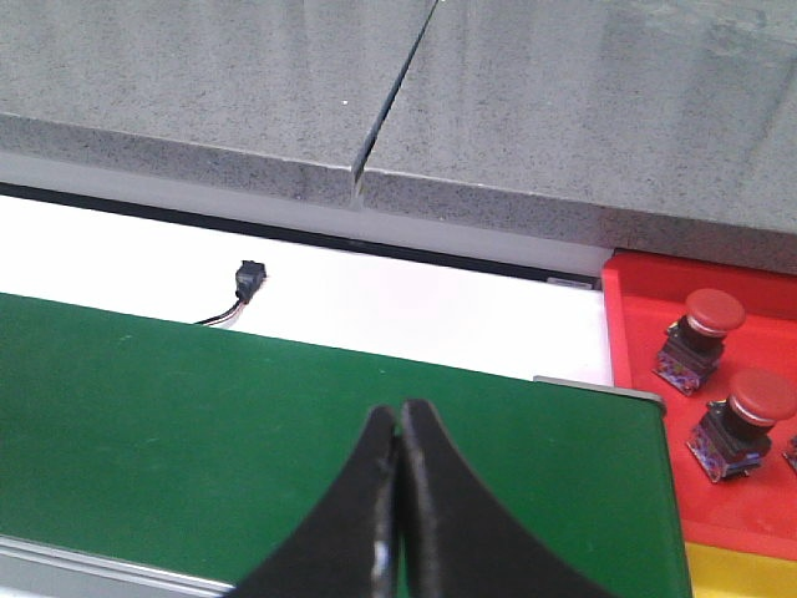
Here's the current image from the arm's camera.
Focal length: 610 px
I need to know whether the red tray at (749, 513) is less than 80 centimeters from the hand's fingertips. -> yep
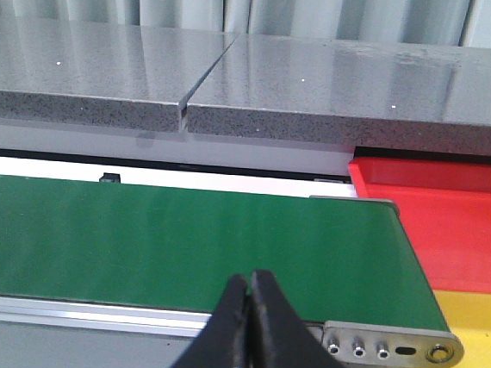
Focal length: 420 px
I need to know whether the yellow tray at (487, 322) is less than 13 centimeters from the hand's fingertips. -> nope
